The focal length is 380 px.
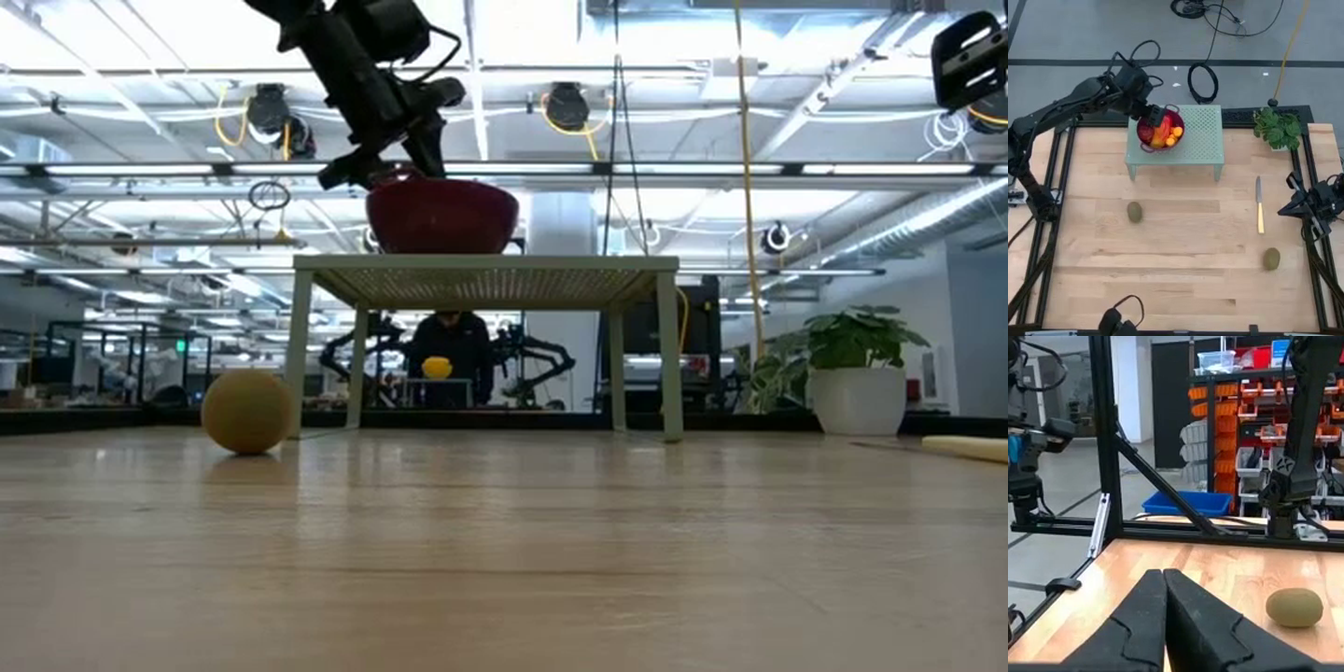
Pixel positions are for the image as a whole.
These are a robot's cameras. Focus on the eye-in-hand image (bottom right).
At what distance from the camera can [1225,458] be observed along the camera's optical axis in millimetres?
2792

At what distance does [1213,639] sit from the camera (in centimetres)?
6.6

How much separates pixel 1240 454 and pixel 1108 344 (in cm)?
179.9

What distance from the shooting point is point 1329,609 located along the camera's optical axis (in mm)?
583

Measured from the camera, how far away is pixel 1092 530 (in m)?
0.877

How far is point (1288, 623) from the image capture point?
52.8 centimetres

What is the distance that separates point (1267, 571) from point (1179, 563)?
0.161 meters

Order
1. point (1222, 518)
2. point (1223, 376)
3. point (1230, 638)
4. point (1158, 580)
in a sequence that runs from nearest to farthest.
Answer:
point (1230, 638), point (1158, 580), point (1222, 518), point (1223, 376)

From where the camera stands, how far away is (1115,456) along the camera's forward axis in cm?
81.9

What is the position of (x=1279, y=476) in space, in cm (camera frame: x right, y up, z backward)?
(19.4, 5.2, -76.4)

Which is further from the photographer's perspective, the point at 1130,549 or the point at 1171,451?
the point at 1171,451

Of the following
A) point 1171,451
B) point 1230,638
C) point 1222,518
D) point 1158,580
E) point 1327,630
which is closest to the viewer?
point 1230,638

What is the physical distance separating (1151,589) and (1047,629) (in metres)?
0.504

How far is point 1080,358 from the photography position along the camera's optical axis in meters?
4.810

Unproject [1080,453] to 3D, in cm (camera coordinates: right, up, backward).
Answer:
(-136.7, 71.6, -532.9)

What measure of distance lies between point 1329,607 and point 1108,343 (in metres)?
0.621

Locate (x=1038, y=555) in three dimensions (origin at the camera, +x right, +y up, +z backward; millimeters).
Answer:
(-1066, -397, -2817)

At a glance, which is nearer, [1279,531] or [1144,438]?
[1279,531]

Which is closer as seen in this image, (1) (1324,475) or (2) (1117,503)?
(2) (1117,503)

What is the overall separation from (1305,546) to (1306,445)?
0.653ft

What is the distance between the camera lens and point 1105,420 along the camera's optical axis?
0.792 metres

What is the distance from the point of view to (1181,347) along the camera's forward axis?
481.5cm

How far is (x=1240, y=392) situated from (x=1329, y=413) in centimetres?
51.8
